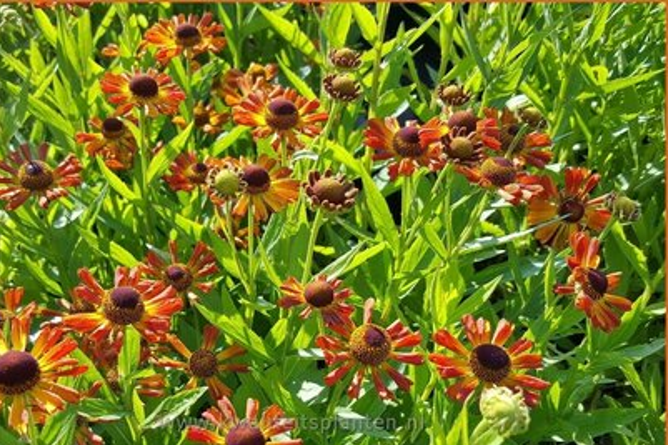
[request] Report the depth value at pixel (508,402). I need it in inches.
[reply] ~19.3in.
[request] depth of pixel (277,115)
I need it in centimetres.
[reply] ~68.8cm.
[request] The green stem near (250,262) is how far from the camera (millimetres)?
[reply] ~633mm.
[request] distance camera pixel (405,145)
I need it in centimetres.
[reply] ~64.2cm.
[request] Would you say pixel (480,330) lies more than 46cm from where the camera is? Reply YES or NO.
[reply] YES.
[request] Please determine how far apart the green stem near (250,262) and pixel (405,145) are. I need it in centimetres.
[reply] ~9.3cm.
